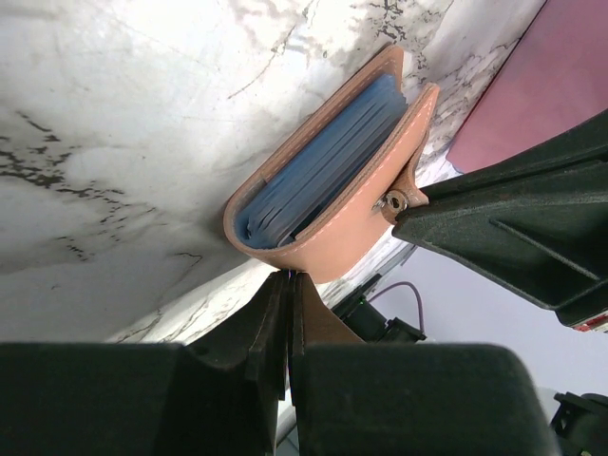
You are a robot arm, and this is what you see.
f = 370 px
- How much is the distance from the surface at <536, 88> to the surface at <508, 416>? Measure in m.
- around 0.277 m
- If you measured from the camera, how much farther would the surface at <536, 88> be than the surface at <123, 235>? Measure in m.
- around 0.162 m
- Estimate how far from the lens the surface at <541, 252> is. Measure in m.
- around 0.151 m
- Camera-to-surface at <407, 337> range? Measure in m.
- around 0.567 m
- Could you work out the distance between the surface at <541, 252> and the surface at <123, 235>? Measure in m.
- around 0.154 m
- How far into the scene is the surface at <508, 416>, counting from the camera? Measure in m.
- around 0.030 m
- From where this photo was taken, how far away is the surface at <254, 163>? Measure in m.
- around 0.104 m
